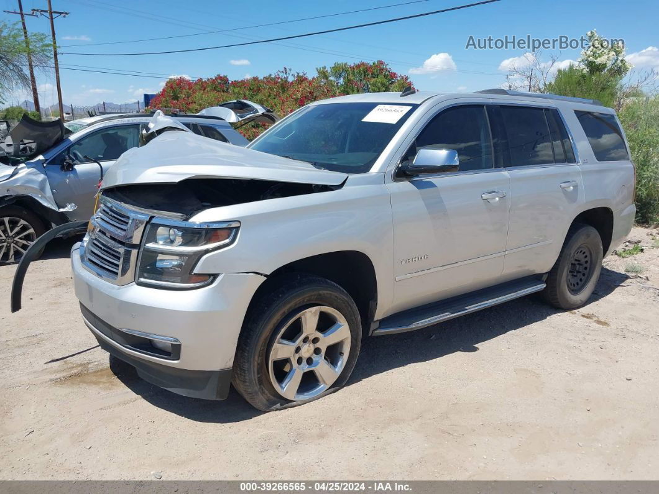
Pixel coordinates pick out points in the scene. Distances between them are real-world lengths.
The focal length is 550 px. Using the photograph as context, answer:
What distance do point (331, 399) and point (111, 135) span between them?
5.52 metres

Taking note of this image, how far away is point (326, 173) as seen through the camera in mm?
3486

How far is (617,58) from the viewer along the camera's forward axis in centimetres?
1417

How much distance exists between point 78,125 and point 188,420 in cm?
603

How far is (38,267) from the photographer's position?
22.0 feet

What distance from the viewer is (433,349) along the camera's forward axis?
14.8 ft

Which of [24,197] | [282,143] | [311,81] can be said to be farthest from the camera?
[311,81]

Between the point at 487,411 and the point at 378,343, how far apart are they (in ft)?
4.06

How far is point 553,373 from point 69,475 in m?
3.32

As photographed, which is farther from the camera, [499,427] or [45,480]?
[499,427]

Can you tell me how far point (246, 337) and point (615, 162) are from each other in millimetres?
4369

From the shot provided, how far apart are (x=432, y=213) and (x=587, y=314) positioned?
2644mm

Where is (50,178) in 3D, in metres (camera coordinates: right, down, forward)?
(-3.54, -0.87, 6.92)

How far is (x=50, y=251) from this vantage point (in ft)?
24.6

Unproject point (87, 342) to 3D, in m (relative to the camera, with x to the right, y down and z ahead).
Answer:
(-1.97, 0.77, 4.45)

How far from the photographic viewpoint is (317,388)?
3.58 meters

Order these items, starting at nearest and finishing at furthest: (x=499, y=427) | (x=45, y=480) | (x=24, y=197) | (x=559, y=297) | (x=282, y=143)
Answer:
(x=45, y=480), (x=499, y=427), (x=282, y=143), (x=559, y=297), (x=24, y=197)

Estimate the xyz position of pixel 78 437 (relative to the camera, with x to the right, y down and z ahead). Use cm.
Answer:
(-144, 109, 313)

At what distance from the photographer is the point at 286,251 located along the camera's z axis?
10.3 feet

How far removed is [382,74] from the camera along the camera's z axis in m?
13.4

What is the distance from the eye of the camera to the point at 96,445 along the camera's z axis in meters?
3.06

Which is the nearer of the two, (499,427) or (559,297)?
(499,427)

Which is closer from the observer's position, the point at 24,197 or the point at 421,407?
the point at 421,407
